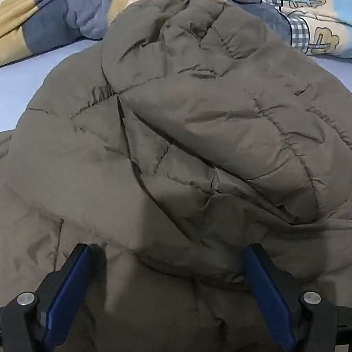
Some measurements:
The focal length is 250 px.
quick check: the olive jacket near (192, 152) or the spot at pixel (9, 9) closer to cam? Answer: The olive jacket near (192, 152), by the look of it.
Camera distance of the spot at pixel (31, 154)? Answer: 12.8 centimeters.
If you stretched a string from the spot at pixel (16, 140) straight to the olive jacket near (192, 152), how long would it be? Answer: roughly 11.2 centimeters
